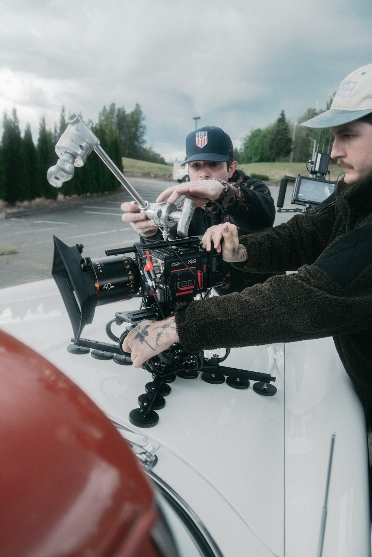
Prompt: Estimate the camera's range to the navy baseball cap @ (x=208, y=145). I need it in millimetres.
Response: 1900

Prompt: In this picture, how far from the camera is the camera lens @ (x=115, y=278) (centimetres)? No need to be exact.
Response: 117

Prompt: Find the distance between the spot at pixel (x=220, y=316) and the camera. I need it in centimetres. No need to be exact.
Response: 107

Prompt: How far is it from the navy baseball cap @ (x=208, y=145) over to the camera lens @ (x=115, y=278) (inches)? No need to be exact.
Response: 36

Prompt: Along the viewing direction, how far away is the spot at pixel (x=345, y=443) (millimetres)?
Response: 1060

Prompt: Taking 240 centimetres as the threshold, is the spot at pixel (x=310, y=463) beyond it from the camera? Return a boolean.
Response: False

